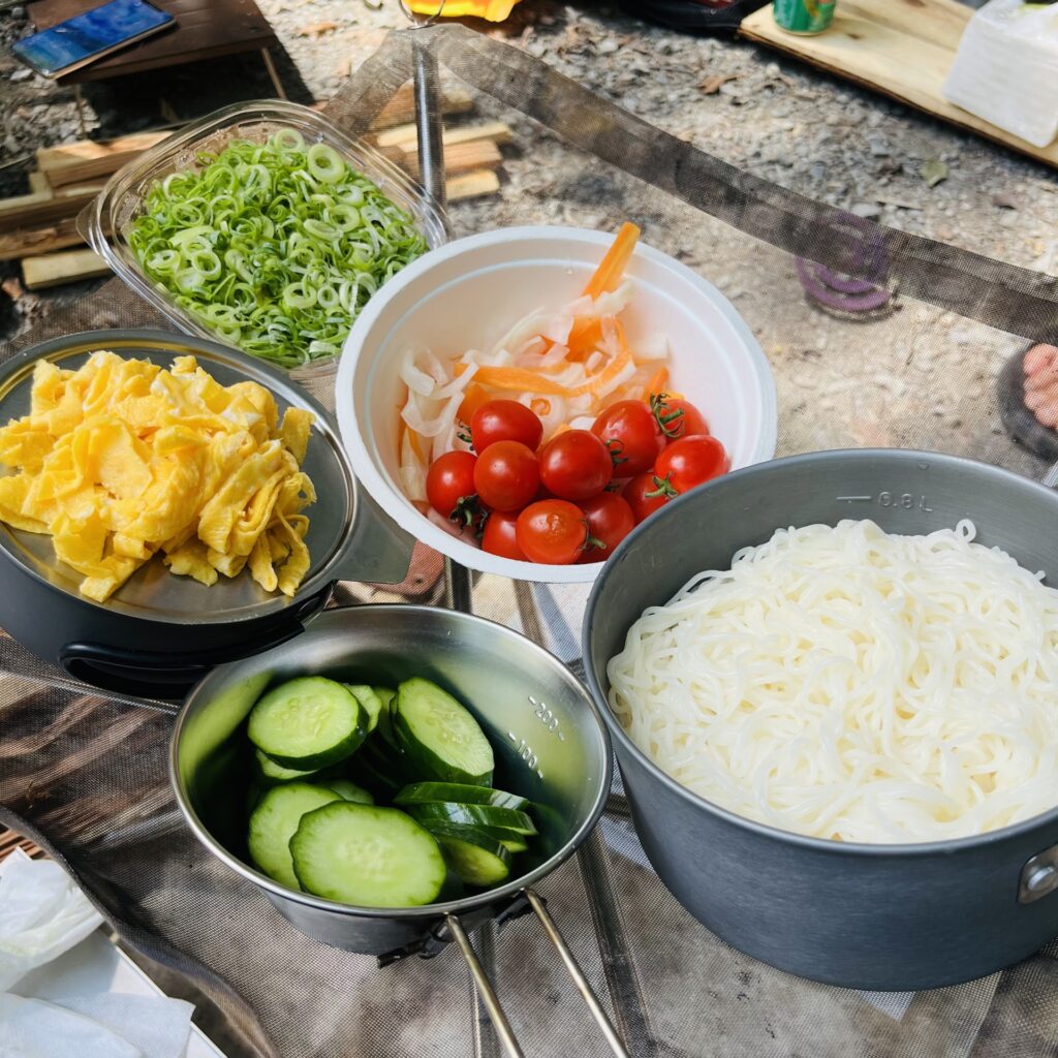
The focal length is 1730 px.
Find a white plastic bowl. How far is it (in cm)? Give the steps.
Position in the image: (488, 310)
Edge pixels: (339, 370), (751, 336)
Size in the image = √((751 - 339)² + (370 - 336)²) = 413 px
True size ≈ 14.7 cm
Depth = focal length · true size / size in the image = 1730 · 14.7 / 413 = 61.6 cm
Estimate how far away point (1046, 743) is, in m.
0.463
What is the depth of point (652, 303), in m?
0.623
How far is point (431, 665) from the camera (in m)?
0.517
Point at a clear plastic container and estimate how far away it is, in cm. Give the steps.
Position in the image: (214, 141)
Edge pixels: (78, 223), (404, 173)
Size in the image = √((404 - 78)² + (223 - 173)²) = 330 px
True size ≈ 13.1 cm
Depth = focal length · true size / size in the image = 1730 · 13.1 / 330 = 68.7 cm
